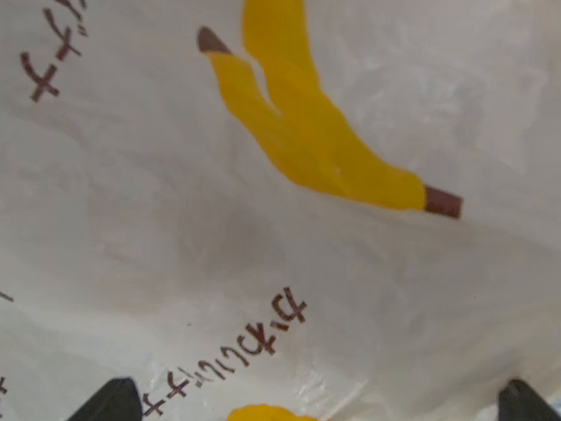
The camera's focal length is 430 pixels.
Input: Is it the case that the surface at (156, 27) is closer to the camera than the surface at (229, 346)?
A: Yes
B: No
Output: A
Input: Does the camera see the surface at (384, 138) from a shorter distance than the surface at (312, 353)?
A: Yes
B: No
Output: A
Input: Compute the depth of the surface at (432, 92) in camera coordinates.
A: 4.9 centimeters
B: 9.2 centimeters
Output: B
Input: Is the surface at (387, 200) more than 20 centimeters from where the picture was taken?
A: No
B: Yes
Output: A
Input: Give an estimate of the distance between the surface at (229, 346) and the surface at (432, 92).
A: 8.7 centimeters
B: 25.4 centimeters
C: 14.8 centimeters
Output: A
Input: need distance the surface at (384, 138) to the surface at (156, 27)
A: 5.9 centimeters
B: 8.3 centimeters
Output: A
